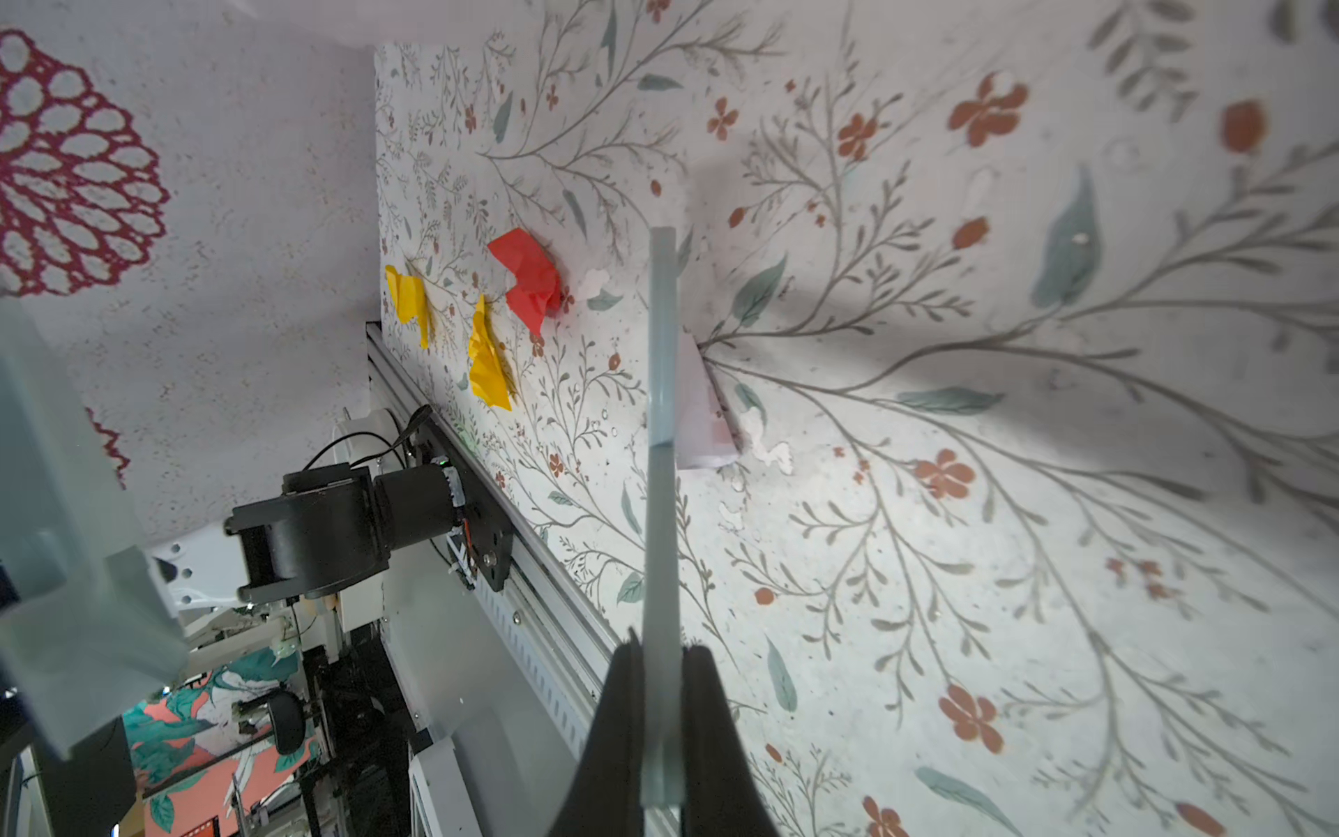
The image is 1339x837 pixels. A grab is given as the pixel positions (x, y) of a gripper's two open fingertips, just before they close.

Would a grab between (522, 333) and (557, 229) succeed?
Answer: Yes

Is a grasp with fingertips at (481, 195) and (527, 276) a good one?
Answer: No

